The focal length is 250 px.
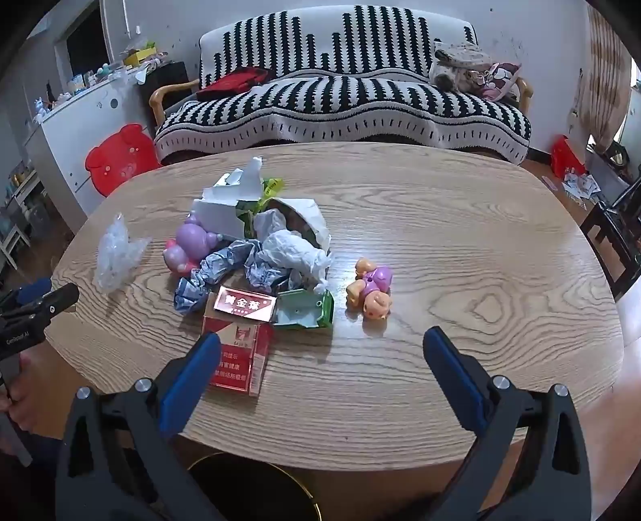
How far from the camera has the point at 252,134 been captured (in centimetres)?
82.9

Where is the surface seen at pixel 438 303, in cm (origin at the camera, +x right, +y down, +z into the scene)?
(12.2, 4.4, 23.4)

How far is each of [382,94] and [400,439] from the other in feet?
3.040

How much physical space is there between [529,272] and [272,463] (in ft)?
1.192

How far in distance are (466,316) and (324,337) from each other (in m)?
0.147

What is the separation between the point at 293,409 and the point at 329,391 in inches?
1.37

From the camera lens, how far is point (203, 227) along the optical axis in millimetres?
285

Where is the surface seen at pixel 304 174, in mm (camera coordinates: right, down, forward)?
(-27, -149, 412)

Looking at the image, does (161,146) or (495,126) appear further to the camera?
(161,146)

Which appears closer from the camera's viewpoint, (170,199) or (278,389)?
(278,389)

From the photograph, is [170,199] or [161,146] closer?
[170,199]

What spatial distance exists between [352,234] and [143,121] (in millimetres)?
1752

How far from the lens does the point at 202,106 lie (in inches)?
33.27

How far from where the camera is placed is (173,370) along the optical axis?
7.4 cm

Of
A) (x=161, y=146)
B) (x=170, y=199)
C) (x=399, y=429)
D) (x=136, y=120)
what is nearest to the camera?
(x=399, y=429)

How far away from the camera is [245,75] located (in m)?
0.947

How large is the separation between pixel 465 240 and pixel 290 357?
0.257 metres

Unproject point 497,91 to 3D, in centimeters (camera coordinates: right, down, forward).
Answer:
(72.8, -70.6, 64.3)

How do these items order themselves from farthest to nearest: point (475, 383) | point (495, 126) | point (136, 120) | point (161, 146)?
point (136, 120) > point (161, 146) > point (495, 126) > point (475, 383)

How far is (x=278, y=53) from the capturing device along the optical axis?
0.970 metres

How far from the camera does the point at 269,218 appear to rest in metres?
0.254

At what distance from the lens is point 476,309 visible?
0.222 metres

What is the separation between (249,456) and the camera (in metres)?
0.155
